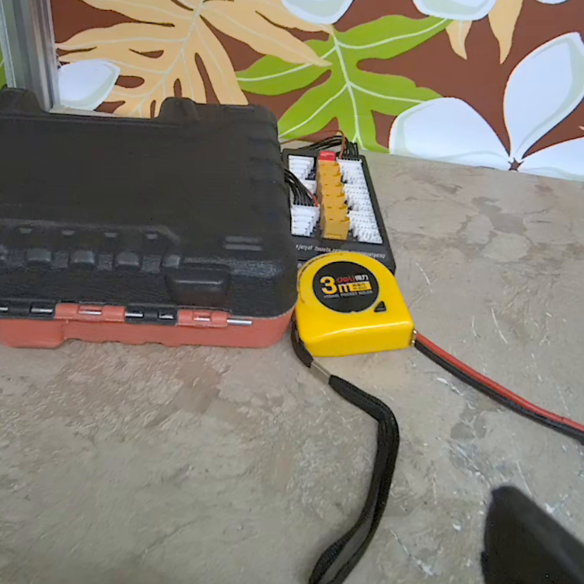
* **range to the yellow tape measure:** 10.8 inches
